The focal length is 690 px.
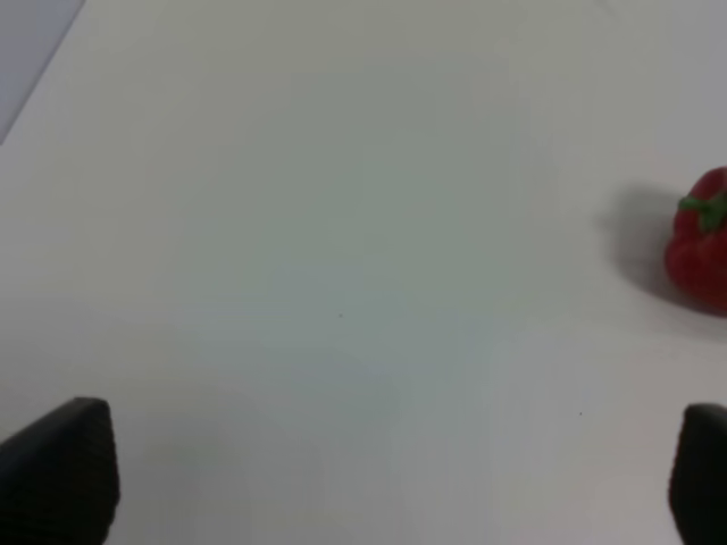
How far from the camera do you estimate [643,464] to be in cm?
35.2

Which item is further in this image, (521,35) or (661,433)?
(521,35)

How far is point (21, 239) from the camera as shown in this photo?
16.01 inches

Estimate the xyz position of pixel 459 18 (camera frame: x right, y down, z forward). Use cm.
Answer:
(6.6, -19.1, 51.4)

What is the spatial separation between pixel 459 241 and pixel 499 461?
5.27 inches

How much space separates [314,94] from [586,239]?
20.4cm

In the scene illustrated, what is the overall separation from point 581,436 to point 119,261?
27.4 cm

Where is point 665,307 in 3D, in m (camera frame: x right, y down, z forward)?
(0.169, 0.017, 0.397)

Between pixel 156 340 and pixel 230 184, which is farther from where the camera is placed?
pixel 230 184

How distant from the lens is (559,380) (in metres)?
0.374

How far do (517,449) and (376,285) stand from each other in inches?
4.70

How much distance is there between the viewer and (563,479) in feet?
1.139

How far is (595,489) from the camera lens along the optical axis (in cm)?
34.5

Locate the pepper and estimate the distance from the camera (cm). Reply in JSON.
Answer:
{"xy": [703, 239], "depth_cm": 37.4}

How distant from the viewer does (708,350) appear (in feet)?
1.262

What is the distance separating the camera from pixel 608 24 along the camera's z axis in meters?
0.514

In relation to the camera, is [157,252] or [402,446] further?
[157,252]

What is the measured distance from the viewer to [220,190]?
1.411 feet
